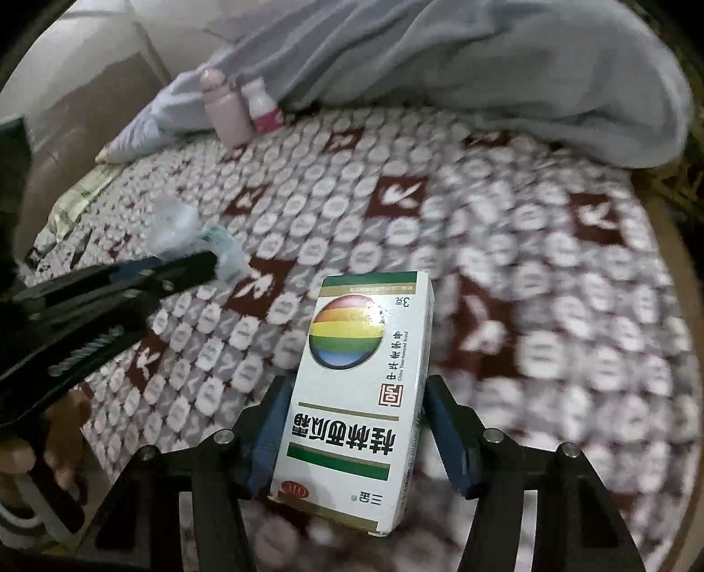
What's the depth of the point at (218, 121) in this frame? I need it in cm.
Looks like 39.5 cm.
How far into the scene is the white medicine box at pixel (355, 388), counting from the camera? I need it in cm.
Somewhere near 9.4 cm.
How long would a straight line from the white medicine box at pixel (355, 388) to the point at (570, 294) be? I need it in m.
Best guess: 0.139 m.
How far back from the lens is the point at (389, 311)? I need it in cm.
Roughly 10.7 cm.
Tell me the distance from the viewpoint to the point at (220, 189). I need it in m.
The depth is 0.350 m.
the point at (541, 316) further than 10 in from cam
no
